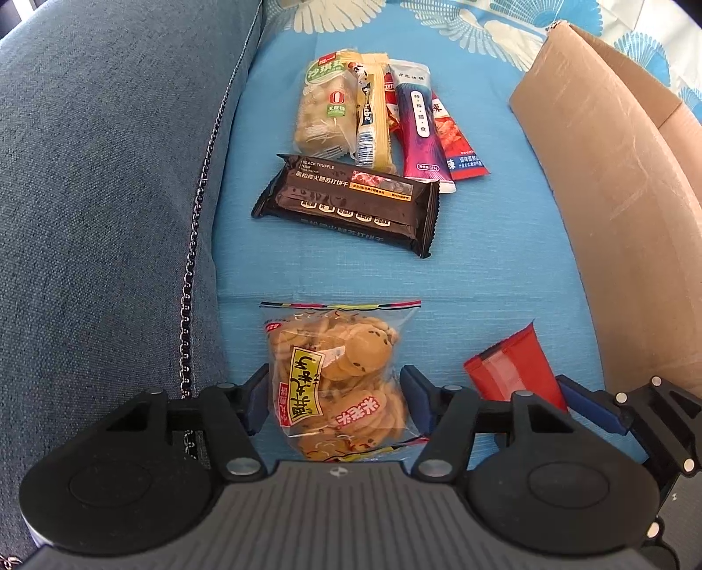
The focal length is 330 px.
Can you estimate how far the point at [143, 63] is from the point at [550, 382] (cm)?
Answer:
Estimated: 27.0 centimeters.
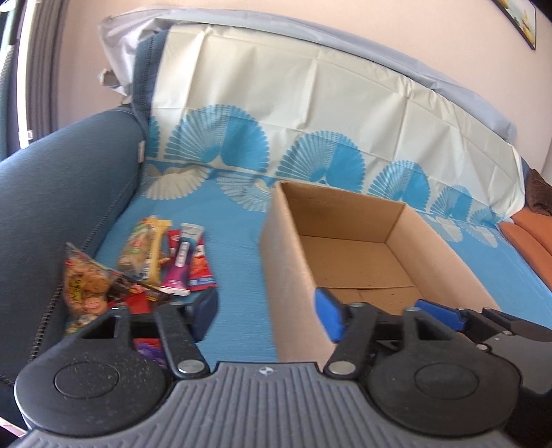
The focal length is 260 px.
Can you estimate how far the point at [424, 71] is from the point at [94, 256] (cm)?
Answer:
Estimated: 105.1 centimeters.
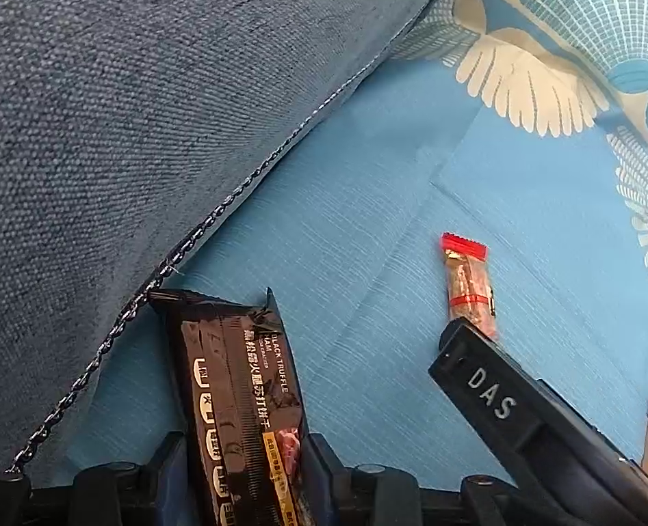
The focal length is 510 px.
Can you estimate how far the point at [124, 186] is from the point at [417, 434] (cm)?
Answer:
Estimated: 17.1 centimeters.
